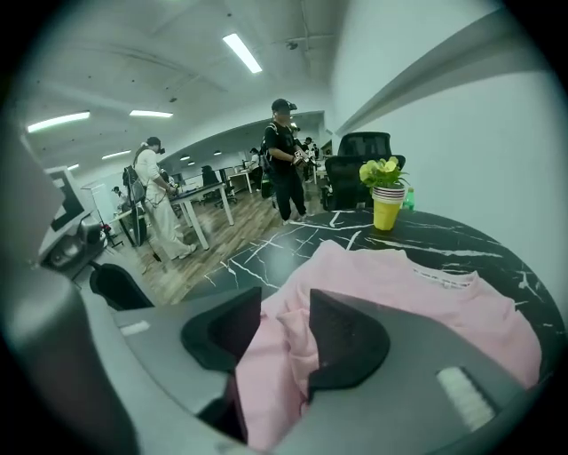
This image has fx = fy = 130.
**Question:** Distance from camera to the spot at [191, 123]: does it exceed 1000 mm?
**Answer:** Yes

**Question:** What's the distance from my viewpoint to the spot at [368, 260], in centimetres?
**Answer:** The camera is 18.6 cm from the spot at [368, 260].

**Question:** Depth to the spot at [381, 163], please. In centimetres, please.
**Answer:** I'd estimate 26.3 cm.

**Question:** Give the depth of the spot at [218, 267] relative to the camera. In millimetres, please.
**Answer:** 259 mm, roughly.

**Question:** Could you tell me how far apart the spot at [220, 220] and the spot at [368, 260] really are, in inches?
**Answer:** 108.9 in or so.

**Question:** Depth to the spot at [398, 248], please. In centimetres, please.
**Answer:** Estimated at 22.6 cm.

